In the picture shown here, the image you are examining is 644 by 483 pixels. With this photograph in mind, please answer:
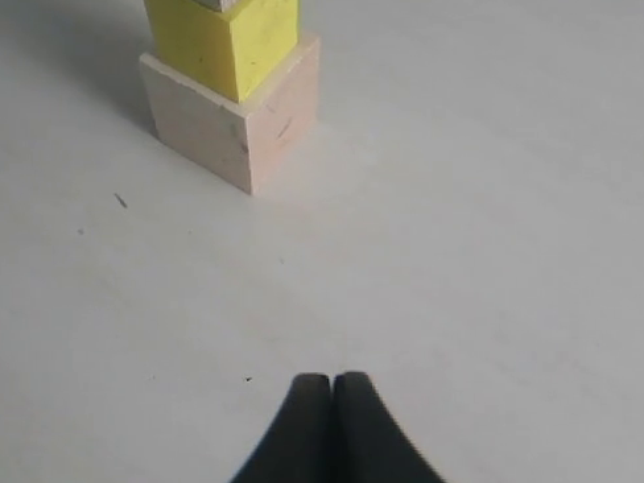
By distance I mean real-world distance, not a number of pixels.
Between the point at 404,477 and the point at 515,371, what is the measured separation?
1.059 feet

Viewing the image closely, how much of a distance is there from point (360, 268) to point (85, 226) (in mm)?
180

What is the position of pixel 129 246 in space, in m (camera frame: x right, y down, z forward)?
(-0.122, 0.003, 0.416)

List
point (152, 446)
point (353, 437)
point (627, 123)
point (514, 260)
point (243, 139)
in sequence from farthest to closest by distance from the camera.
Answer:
point (627, 123), point (514, 260), point (243, 139), point (152, 446), point (353, 437)

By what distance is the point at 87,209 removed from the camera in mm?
427

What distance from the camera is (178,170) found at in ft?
1.461

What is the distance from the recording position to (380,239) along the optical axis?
1.396 feet

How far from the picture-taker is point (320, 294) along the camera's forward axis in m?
0.404

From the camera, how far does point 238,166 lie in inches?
16.45

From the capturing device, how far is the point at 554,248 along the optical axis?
0.428m

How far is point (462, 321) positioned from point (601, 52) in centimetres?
26.8

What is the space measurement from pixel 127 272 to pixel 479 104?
0.279 m

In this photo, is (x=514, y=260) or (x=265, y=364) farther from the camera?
(x=514, y=260)

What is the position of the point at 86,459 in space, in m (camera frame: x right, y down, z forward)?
(-0.126, 0.117, 0.352)

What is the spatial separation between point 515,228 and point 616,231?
0.068 metres

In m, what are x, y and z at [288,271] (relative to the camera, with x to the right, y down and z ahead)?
(-0.021, 0.019, 0.412)

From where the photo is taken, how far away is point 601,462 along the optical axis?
14.15 inches

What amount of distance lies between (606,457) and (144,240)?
0.301 metres

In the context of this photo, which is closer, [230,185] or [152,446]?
[152,446]

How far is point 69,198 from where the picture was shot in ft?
1.413

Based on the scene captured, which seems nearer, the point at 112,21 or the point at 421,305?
the point at 421,305

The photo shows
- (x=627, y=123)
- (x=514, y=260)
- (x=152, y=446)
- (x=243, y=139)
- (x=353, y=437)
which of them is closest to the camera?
(x=353, y=437)

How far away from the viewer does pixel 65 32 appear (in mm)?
502
